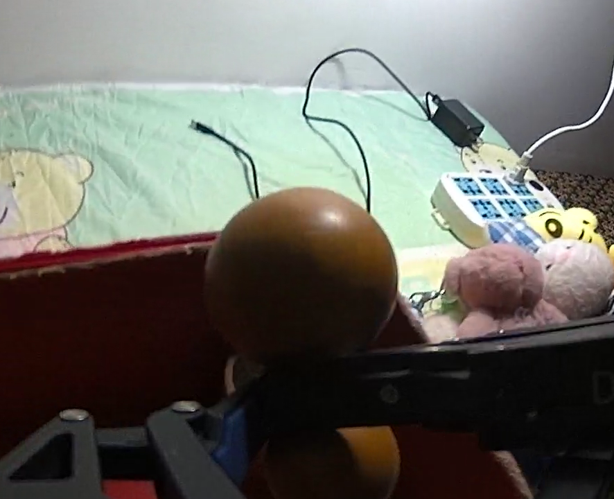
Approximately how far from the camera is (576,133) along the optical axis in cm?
95.9

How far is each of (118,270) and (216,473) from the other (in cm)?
17.8

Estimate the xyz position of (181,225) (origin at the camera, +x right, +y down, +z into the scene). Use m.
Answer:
(-0.109, -0.021, 0.439)

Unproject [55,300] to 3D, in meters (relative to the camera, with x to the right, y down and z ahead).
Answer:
(-0.125, 0.023, 0.231)

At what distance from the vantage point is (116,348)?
27.6 centimetres

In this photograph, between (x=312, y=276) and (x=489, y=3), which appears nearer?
(x=312, y=276)

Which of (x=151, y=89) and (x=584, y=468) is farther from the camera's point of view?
(x=151, y=89)

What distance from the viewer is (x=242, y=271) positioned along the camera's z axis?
122 millimetres

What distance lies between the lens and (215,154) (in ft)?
1.71

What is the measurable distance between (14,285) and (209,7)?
1.480 ft

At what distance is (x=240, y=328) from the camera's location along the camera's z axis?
4.99 inches

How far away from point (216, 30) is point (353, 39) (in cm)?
18.5

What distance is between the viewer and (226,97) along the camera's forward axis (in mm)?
608

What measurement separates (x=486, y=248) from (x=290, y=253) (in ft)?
0.82

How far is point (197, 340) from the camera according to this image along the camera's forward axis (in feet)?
0.99

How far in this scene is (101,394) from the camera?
29.9 centimetres

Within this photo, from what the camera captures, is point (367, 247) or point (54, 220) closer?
point (367, 247)

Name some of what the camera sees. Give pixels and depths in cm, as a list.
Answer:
- green bear-print sheet (100, 132): 50.3 cm
- white power strip (488, 194): 54.3 cm
